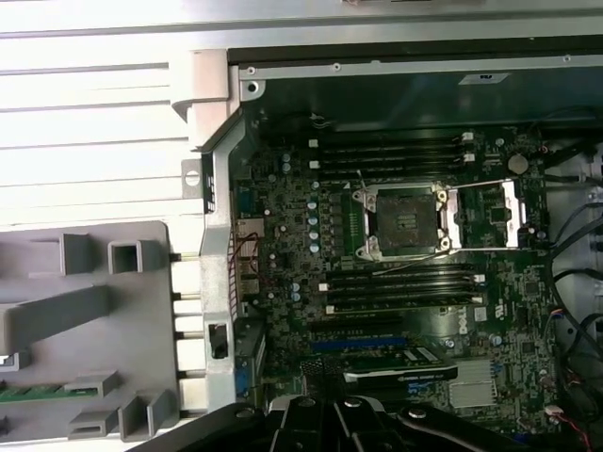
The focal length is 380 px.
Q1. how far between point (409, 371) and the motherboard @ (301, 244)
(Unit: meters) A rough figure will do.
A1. 0.15 meters

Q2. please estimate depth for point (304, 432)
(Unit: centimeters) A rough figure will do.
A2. 9 centimeters

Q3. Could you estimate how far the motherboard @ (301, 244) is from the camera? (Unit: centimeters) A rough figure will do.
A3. 36 centimeters

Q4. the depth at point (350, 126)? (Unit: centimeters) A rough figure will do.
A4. 36 centimeters

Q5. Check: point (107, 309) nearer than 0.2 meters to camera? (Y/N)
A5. N

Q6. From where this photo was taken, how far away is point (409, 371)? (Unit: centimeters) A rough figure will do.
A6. 29 centimeters

